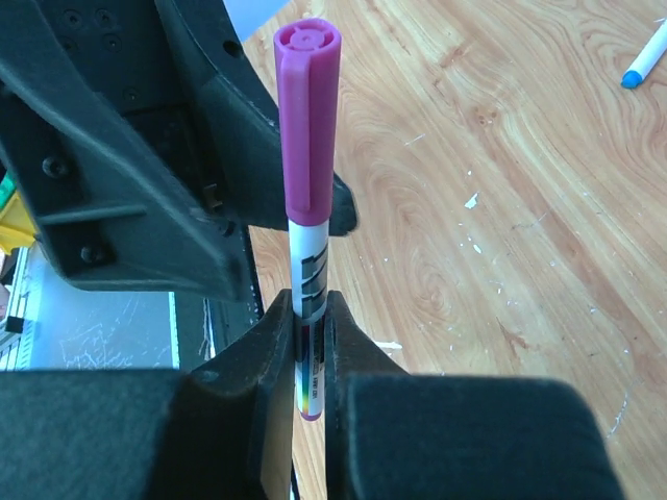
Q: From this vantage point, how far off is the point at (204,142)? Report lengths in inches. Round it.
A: Estimated at 6 in.
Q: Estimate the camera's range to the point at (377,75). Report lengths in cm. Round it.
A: Roughly 45 cm.
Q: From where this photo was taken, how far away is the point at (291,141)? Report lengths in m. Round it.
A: Approximately 0.08 m.
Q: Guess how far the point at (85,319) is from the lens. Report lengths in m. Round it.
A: Looks like 0.60 m.
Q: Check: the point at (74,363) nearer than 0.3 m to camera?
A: no
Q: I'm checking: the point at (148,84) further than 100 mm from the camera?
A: yes
